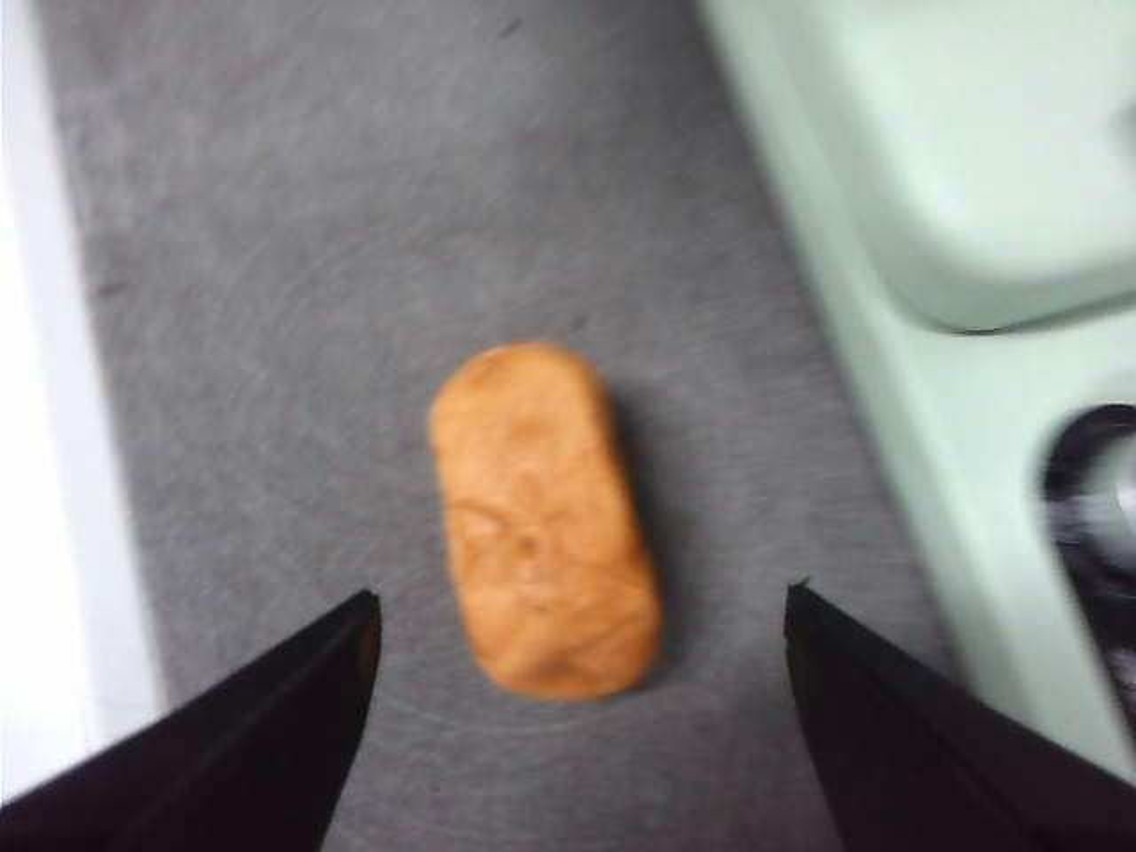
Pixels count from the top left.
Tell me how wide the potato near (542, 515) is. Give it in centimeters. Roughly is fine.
My estimate is 5 centimeters.

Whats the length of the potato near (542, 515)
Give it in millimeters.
It measures roughly 91 millimeters.

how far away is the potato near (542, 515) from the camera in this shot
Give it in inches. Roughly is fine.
8 inches or so.

